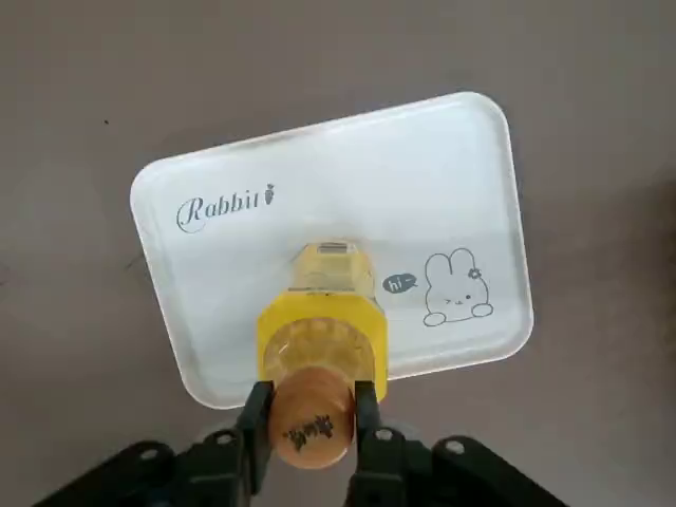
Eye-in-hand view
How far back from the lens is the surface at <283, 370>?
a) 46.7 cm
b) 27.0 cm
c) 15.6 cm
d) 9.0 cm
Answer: c)
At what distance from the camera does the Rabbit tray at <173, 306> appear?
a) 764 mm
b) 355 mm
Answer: b)
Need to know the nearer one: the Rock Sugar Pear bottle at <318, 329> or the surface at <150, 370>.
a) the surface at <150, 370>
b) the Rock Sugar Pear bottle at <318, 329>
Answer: b)
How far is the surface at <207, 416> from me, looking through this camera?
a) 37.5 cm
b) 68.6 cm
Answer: a)
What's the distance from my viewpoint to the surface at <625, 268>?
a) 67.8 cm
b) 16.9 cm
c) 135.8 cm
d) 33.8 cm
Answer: d)
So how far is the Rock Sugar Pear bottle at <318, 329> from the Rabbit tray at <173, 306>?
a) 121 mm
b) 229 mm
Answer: b)
